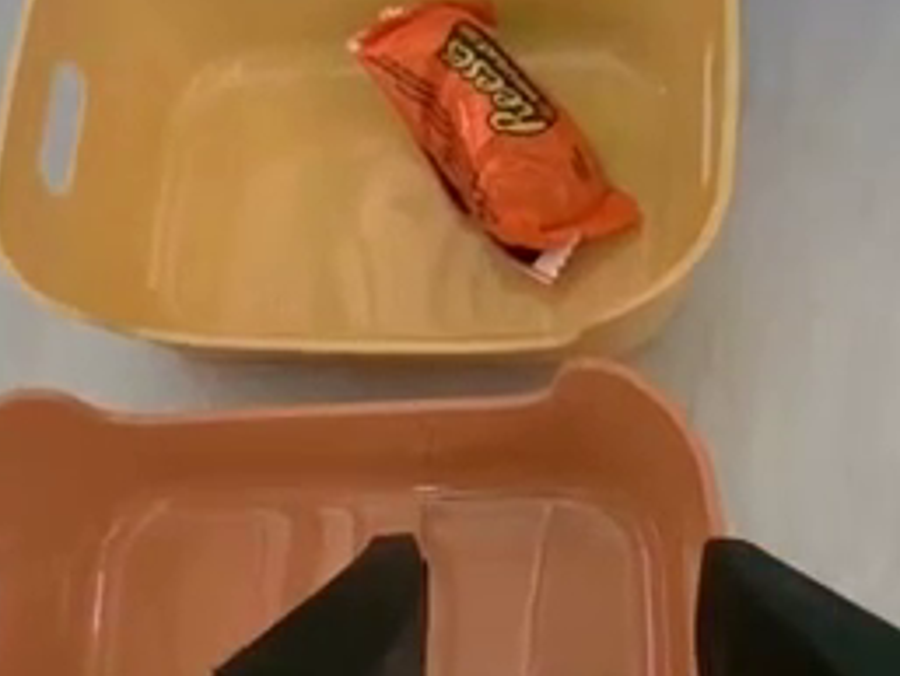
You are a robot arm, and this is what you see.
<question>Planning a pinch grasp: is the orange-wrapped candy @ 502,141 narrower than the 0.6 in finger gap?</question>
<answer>No.</answer>
